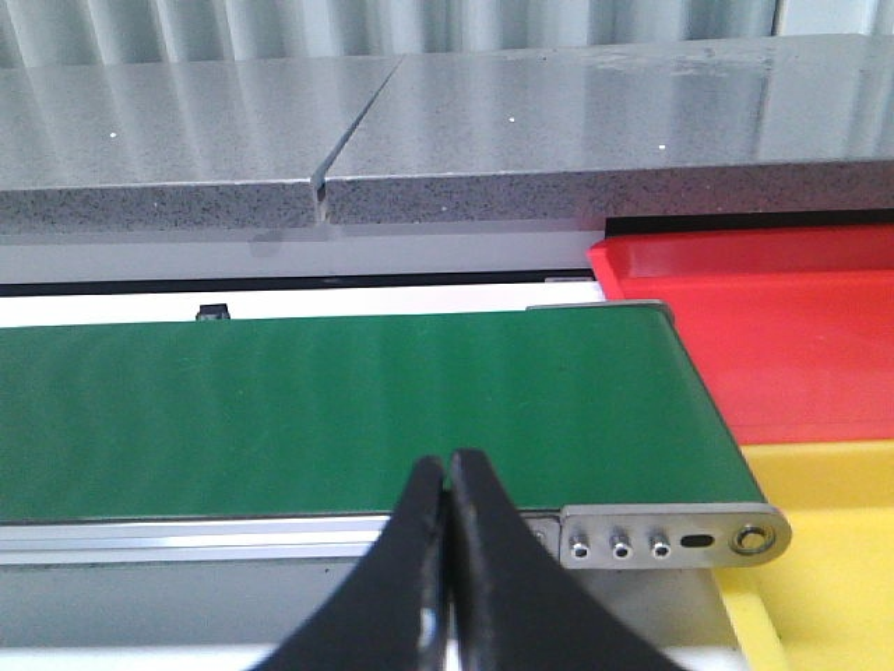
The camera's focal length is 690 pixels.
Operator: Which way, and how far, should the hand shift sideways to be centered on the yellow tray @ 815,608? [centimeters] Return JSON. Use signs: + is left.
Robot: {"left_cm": -15.0}
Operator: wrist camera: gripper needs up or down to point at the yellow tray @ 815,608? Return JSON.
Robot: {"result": "down"}
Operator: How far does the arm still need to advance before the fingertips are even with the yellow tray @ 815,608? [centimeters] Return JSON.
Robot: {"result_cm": 13.0}
